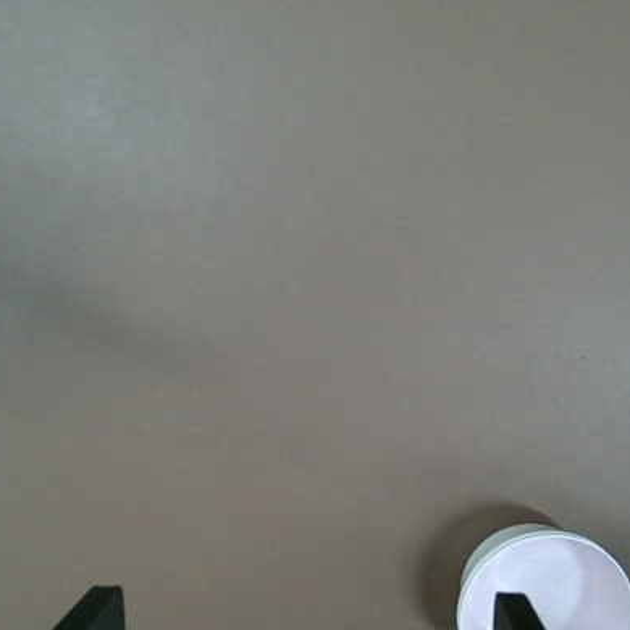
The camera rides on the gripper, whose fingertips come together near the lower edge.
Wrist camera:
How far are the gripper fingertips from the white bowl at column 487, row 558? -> Approx. 27.0 cm.
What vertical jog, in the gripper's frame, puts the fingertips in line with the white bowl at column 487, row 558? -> Down 6.8 cm.
